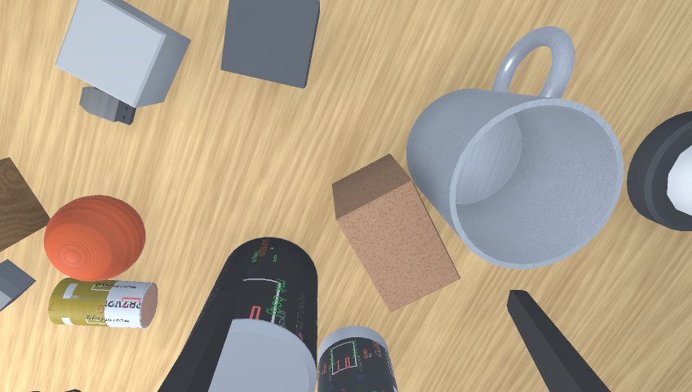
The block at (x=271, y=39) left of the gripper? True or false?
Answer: true
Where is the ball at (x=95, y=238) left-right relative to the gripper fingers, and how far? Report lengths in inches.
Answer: Roughly 6.3 inches left for the ball at (x=95, y=238).
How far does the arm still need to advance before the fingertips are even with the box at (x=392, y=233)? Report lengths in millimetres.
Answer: Close to 95 millimetres.
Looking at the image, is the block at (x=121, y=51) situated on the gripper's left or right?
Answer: Pretty sure it's left.
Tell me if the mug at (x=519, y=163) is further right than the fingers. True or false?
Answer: true
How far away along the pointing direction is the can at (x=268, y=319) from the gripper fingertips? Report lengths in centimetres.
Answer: 5.7 centimetres from the fingertips.
